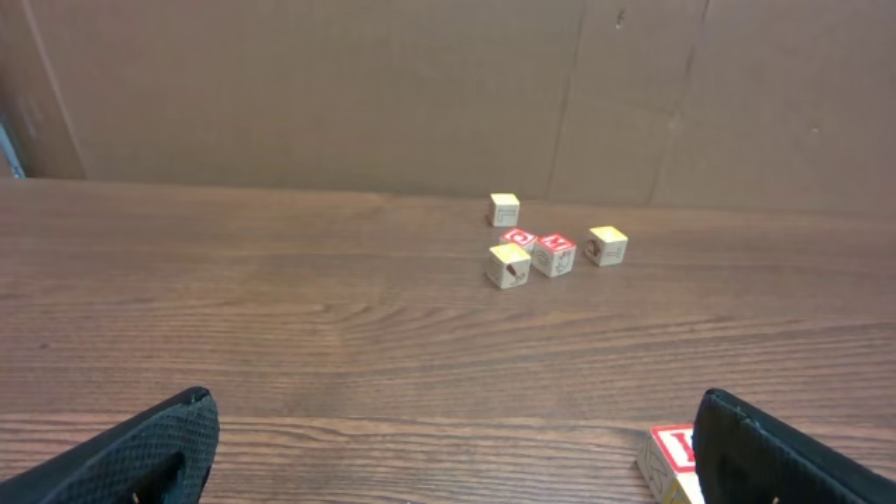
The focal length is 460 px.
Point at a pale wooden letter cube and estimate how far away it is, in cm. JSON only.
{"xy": [508, 265], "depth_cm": 42.3}
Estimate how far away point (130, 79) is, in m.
0.560
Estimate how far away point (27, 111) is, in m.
0.584
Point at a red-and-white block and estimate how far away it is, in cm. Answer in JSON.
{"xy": [667, 464], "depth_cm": 24.8}
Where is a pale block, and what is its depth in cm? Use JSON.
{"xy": [552, 249], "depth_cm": 44.7}
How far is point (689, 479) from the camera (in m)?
0.239
